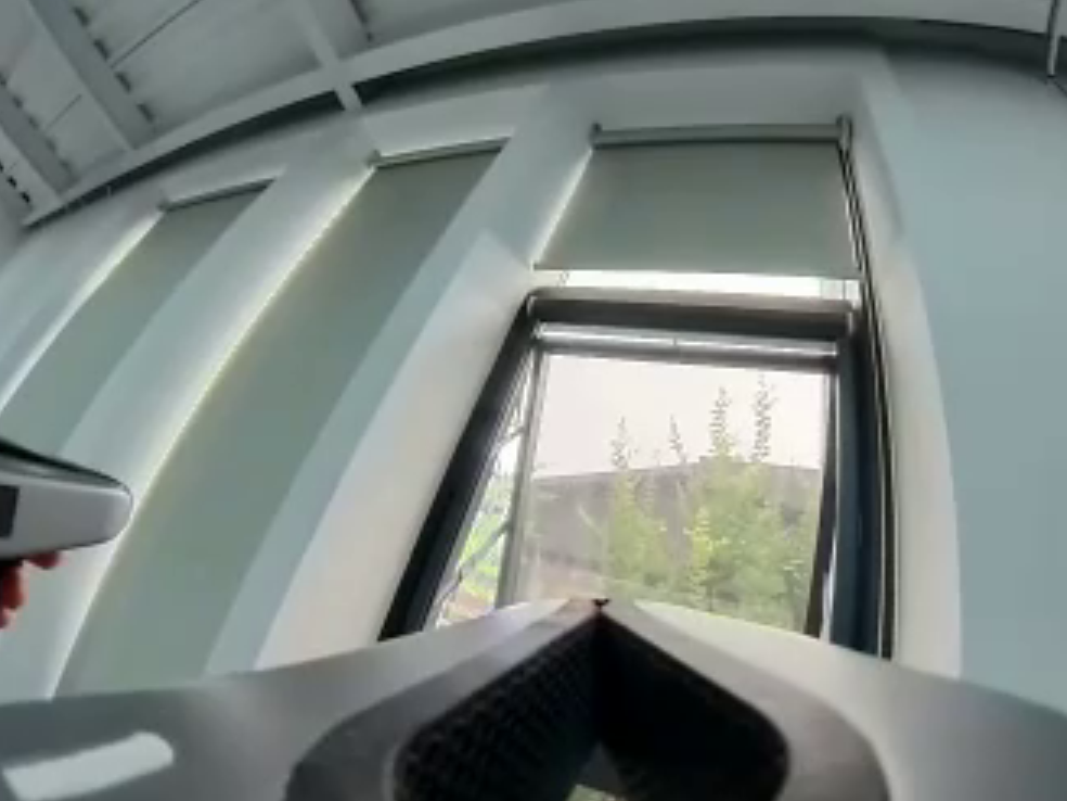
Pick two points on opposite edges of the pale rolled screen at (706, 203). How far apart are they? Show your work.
True size ≈ 69.7 cm
Endpoints: (573, 199), (846, 208)
Size in pixels = √((846 − 573)² + (208 − 199)²) = 273 px
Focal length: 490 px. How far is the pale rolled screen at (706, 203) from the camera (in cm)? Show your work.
Depth = focal length × true size / size in pixels = 490 × 69.7 / 273 = 125.1 cm
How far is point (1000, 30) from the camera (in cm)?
105.0
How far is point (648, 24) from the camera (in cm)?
125.6
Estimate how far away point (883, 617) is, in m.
0.574
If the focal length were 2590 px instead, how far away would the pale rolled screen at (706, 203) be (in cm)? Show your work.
Depth = focal length × true size / size in pixels = 2590 × 69.7 / 273 = 661.3 cm
